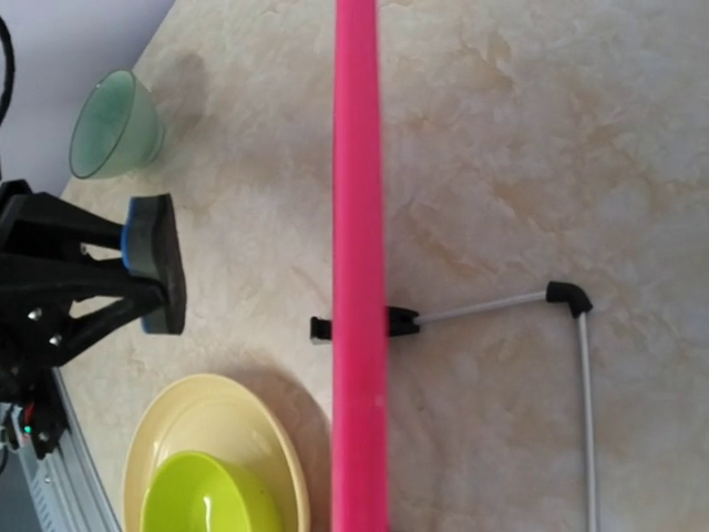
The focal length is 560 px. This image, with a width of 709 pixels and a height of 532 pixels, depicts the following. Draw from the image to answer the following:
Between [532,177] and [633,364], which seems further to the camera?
[532,177]

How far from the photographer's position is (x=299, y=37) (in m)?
0.471

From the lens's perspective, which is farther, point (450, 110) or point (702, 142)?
point (450, 110)

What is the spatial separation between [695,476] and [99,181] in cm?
64.4

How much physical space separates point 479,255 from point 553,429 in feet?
0.350

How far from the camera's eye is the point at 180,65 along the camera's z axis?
58.4cm

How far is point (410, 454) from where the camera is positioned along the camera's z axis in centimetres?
32.0

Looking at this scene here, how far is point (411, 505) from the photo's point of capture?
1.022ft

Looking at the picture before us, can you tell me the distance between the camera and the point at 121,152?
510 millimetres

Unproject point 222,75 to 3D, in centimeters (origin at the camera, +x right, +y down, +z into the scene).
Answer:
(-12.3, -18.5, 52.7)

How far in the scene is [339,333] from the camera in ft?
0.362

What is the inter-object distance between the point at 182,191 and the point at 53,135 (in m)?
0.308

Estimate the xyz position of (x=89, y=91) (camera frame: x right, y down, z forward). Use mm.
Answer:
(-342, -230, 686)

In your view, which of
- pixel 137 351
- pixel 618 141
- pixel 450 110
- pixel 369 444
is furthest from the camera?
pixel 137 351

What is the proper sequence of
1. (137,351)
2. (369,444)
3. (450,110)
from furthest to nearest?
1. (137,351)
2. (450,110)
3. (369,444)

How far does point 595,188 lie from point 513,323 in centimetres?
8.6

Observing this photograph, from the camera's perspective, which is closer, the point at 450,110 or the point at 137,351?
the point at 450,110

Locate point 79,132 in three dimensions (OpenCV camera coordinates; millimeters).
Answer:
(-291, -144, 565)

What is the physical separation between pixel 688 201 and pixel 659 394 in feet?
0.320

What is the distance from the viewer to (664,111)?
275mm

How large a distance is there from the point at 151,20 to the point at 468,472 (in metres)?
0.662

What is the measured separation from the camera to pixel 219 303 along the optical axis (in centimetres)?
44.9

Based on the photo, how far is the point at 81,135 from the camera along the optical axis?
56.5cm
